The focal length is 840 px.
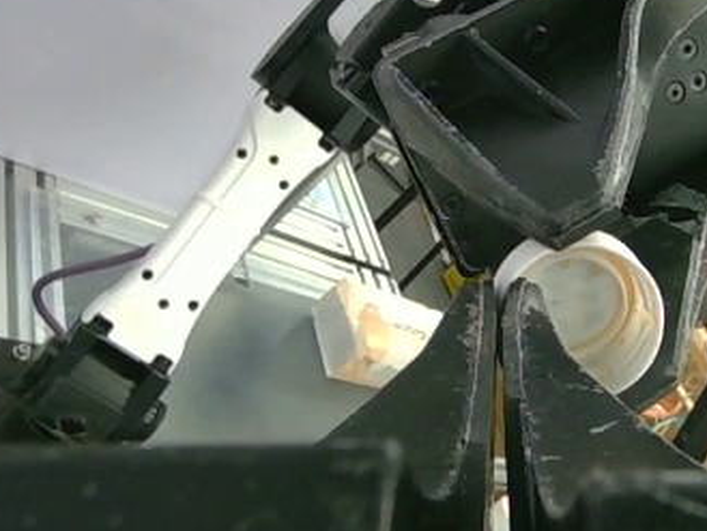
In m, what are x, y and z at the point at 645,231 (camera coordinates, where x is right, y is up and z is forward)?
(0.068, 0.008, 0.189)

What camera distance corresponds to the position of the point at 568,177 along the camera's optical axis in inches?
5.61

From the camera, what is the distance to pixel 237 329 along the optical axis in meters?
0.924

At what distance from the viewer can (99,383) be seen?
1.876 feet

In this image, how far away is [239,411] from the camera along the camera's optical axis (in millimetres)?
849

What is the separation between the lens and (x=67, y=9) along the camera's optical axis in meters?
0.739

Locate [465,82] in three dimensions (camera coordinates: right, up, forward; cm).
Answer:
(2.6, 4.2, 19.0)

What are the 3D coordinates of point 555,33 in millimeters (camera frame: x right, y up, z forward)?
(48, 56, 195)

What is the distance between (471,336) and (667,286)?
0.075 m

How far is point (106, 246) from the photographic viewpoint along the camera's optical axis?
0.875 metres

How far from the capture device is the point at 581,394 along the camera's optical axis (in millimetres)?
92

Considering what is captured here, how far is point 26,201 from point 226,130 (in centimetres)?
19.9

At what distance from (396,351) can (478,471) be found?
2.830 ft

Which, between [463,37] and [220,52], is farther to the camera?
[220,52]

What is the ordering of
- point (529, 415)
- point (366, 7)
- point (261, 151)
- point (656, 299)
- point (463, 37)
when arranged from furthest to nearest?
point (261, 151)
point (366, 7)
point (463, 37)
point (656, 299)
point (529, 415)

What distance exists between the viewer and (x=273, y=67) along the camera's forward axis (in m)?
0.582

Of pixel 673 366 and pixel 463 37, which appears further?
pixel 463 37

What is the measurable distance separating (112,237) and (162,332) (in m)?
0.339

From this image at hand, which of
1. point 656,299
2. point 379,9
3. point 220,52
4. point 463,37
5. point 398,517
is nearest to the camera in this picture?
point 398,517

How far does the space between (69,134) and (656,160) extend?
2.397 ft

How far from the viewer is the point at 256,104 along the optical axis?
1.932 ft

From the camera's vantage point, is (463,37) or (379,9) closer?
(463,37)

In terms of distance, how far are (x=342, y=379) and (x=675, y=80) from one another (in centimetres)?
78.9
